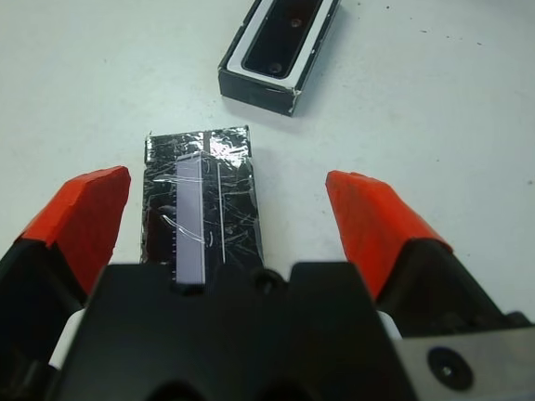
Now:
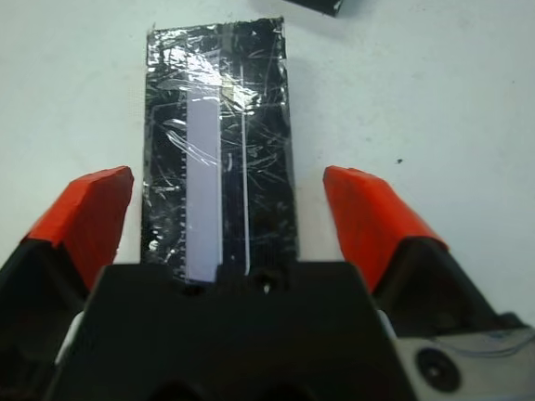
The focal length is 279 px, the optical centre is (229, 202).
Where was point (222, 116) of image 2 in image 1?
[204, 201]
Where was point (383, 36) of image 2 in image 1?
[329, 130]
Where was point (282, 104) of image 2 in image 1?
[251, 190]
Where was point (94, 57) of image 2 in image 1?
[99, 150]
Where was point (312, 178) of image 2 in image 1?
[280, 247]
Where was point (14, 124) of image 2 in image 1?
[28, 207]
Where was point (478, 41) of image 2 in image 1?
[406, 129]
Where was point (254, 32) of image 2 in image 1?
[227, 138]
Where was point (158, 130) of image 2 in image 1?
[151, 213]
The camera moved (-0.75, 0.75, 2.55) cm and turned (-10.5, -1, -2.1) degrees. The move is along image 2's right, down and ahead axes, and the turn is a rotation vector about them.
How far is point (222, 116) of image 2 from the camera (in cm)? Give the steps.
Same point in image 1: (204, 201)
Lens distortion: small
With the camera's turn undone = (204, 201) rotated by (10.5, 1, 2.1) degrees = (210, 148)
Disparity in y = 148 − 116 = 32 px
Pixels from centre = 148 − 202 = -54 px
Depth = (focal length × move down − pixels from centre × move ahead) / disparity = (279 × 0.75 − (-54) × 2.55) / 32 = (209.25 − (-137.7)) / 32 = 346.95 / 32 = 10.8 cm
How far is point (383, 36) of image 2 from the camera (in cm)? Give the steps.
Same point in image 1: (329, 130)
Lens distortion: small
With the camera's turn undone = (329, 130) rotated by (10.5, 1, 2.1) degrees = (345, 76)
Disparity in y = 76 − 36 = 40 px
Pixels from centre = 76 − 202 = -126 px
Depth = (focal length × move down − pixels from centre × move ahead) / disparity = (279 × 0.75 − (-126) × 2.55) / 40 = (209.25 − (-321.3)) / 40 = 530.55 / 40 = 13.3 cm
